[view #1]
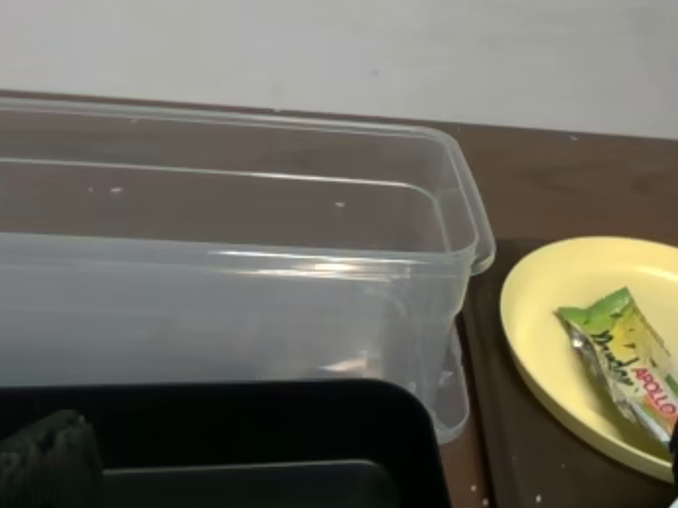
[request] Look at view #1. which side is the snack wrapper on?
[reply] right
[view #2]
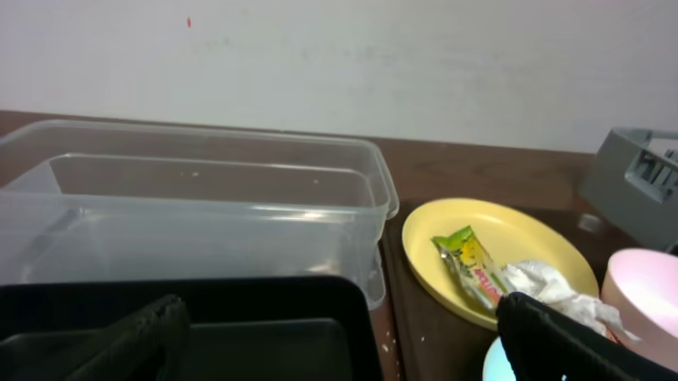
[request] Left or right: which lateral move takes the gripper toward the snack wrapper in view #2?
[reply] right
